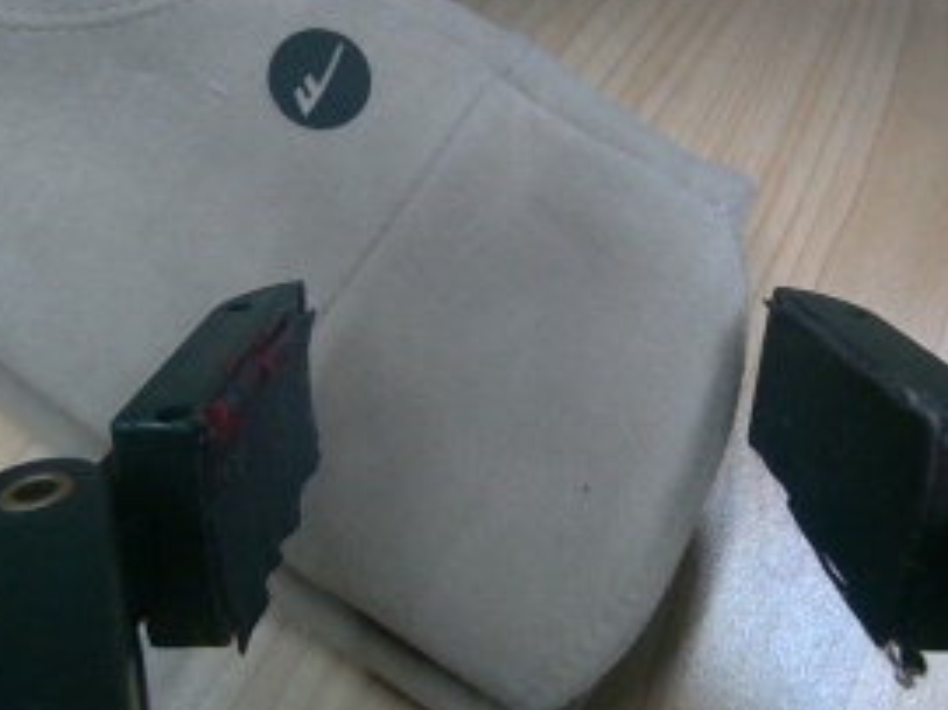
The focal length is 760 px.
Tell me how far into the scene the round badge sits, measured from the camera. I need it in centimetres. Around 11 cm.
